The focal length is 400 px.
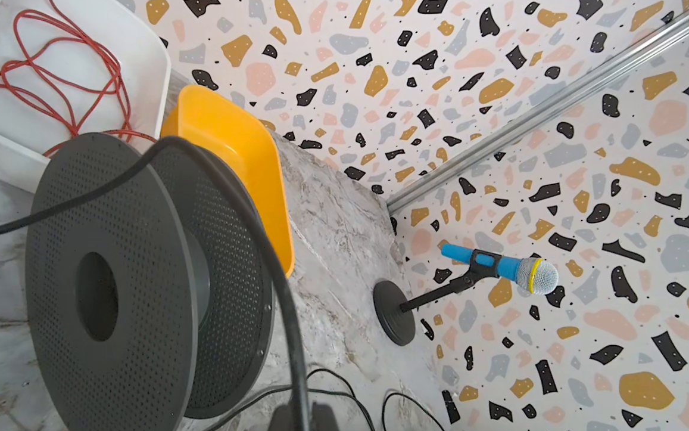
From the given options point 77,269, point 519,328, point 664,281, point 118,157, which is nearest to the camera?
point 118,157

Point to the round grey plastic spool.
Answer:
[111, 297]

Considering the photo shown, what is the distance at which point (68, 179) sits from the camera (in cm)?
25.5

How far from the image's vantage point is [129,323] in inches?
9.09

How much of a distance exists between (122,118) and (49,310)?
9.72 inches

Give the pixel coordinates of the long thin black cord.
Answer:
(80, 197)

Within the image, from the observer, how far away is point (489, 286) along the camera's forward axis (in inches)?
34.29

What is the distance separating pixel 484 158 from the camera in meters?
0.942

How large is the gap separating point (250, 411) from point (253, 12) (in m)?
0.483

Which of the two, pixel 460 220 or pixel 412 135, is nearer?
pixel 412 135

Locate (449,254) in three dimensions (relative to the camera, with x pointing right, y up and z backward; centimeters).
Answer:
(17.7, -6.3, -71.7)

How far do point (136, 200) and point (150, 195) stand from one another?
1.4cm

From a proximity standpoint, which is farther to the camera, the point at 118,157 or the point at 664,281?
the point at 664,281

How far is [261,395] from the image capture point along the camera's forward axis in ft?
1.467

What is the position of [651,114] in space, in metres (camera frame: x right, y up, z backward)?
(0.559, 0.175, -0.788)

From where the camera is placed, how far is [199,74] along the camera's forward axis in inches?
24.17

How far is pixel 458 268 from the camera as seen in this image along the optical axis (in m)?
0.913

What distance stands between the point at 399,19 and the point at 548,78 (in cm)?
36.5

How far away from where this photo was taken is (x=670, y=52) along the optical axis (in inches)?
31.00
